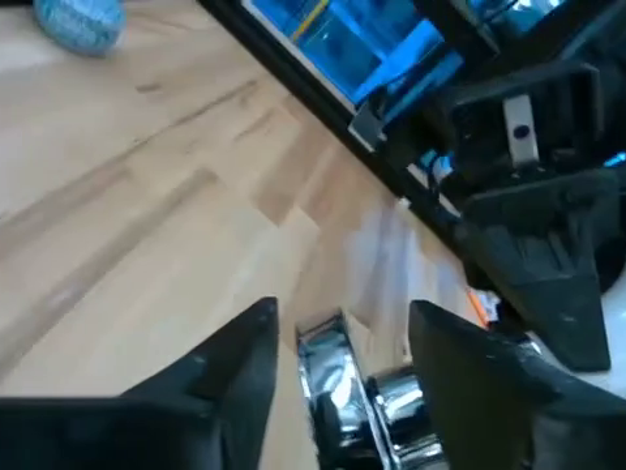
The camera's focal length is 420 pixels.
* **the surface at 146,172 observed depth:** 316 mm
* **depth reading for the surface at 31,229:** 230 mm
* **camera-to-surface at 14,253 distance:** 216 mm
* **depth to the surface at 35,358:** 194 mm
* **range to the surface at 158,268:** 274 mm
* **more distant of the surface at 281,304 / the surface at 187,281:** the surface at 281,304
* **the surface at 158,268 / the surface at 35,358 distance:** 93 mm
